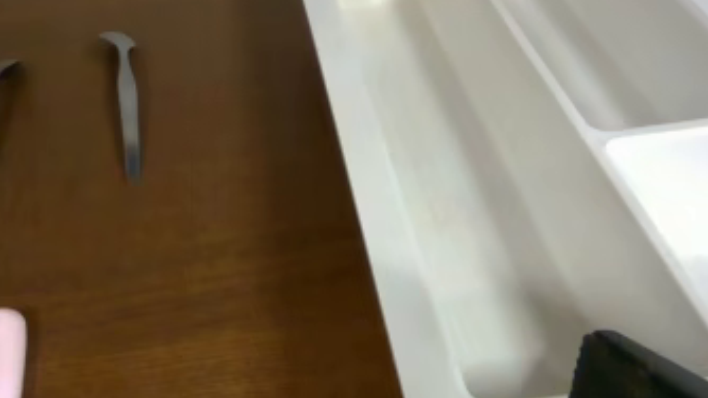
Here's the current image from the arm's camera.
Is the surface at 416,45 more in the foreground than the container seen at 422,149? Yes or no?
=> no
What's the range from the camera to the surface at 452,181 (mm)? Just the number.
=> 330
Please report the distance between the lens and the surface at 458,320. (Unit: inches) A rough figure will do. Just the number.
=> 11
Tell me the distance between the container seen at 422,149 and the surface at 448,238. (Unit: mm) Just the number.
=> 56
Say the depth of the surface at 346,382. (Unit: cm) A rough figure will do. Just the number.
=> 26
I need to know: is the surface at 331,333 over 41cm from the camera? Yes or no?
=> no
